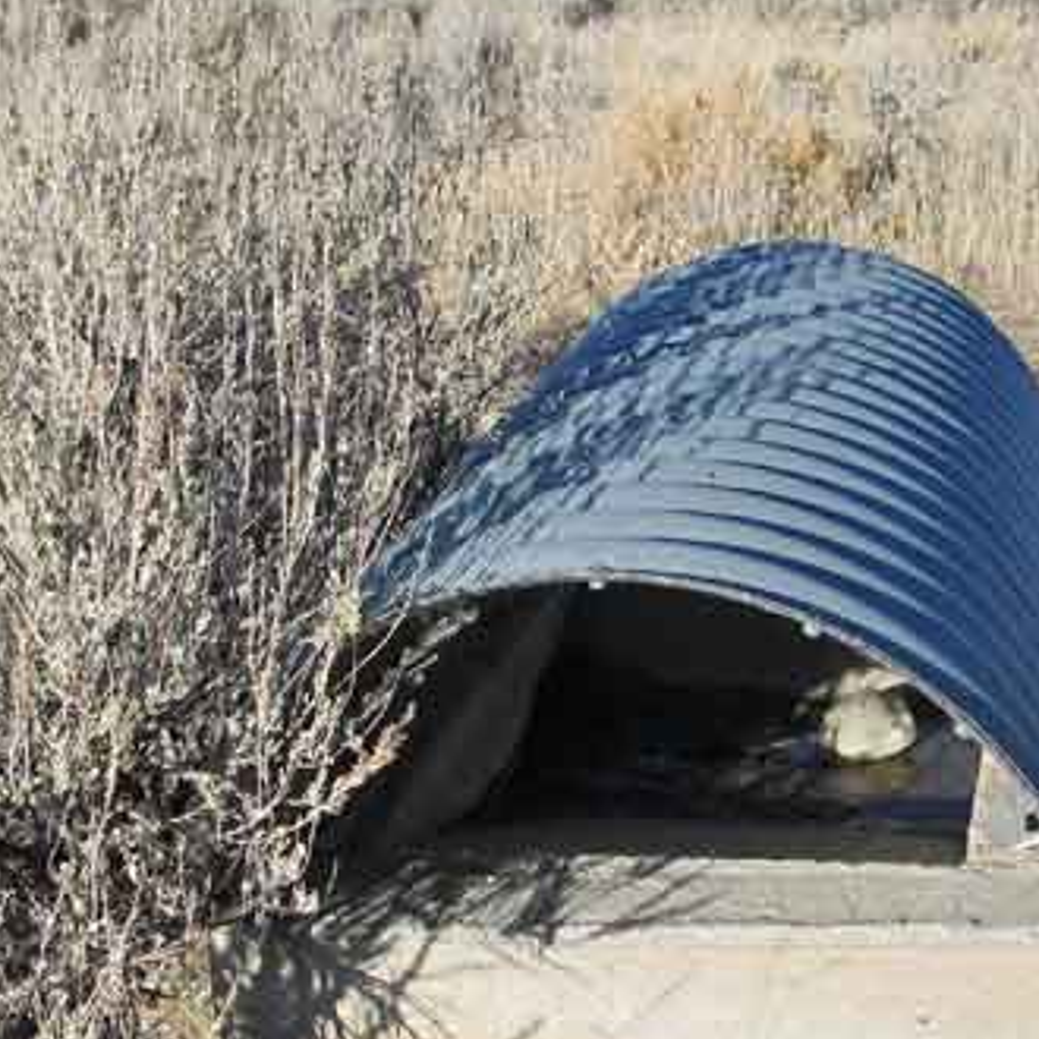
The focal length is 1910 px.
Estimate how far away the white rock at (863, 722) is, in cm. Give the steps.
Edges: (821, 728), (917, 728)
Actual span ≈ 32.9 cm
Span in pixels = 917 - 821 = 96 px
Distance = focal length * actual span / span in pixels = 1910 * 32.9 / 96 = 654.6 cm
